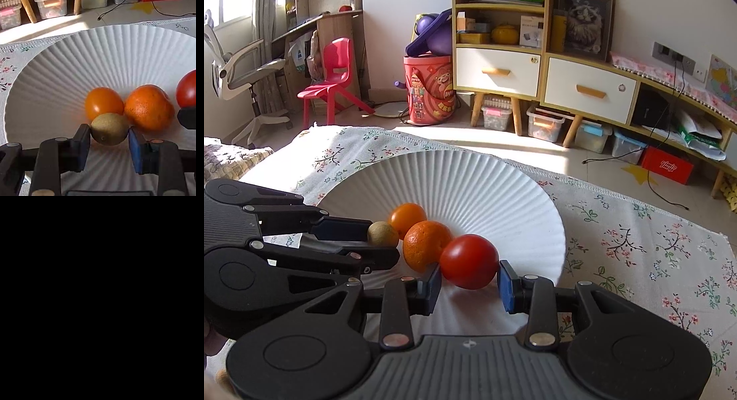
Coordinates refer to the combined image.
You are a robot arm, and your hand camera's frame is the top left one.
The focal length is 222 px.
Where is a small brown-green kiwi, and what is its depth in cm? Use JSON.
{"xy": [109, 129], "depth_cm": 14.5}
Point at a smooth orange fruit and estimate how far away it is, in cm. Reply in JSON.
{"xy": [104, 103], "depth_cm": 17.3}
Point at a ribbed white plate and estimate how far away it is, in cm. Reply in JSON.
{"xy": [116, 55], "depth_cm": 23.3}
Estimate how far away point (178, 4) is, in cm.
118.6
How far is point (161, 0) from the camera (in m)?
1.208
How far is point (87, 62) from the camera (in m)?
0.224
